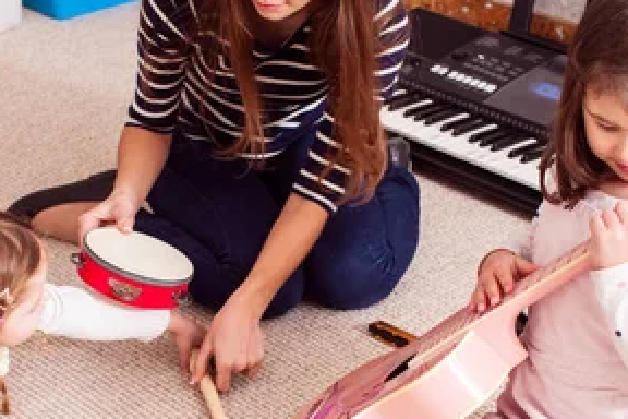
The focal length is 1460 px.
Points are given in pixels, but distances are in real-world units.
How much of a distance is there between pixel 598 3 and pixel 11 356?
102 centimetres

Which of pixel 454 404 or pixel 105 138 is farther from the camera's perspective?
pixel 105 138

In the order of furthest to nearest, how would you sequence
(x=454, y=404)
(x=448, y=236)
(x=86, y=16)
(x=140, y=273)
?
1. (x=86, y=16)
2. (x=448, y=236)
3. (x=140, y=273)
4. (x=454, y=404)

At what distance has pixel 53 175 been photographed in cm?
267

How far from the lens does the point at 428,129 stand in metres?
2.67

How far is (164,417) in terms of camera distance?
79.3 inches

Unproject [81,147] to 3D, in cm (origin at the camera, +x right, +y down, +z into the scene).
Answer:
(-44, -12, 278)

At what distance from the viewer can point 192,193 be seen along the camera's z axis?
2284 millimetres

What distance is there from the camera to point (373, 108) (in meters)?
2.03

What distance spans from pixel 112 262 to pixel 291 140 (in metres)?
0.44

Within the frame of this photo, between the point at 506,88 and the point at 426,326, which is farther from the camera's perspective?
the point at 506,88

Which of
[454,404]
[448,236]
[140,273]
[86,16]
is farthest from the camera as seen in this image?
[86,16]

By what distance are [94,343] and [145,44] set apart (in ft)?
1.48

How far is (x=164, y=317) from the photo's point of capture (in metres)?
2.05

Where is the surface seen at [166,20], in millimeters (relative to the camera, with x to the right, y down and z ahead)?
(-214, -273, 2133)

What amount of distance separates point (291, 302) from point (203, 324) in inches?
5.5

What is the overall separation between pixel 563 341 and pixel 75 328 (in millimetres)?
658

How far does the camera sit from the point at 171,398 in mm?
2060

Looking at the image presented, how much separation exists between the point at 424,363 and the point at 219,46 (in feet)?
2.12

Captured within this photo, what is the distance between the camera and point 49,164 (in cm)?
270

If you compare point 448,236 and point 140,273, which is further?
point 448,236

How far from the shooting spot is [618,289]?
154cm

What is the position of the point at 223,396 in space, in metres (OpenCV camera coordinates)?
(-0.13, 0.27, 2.07)
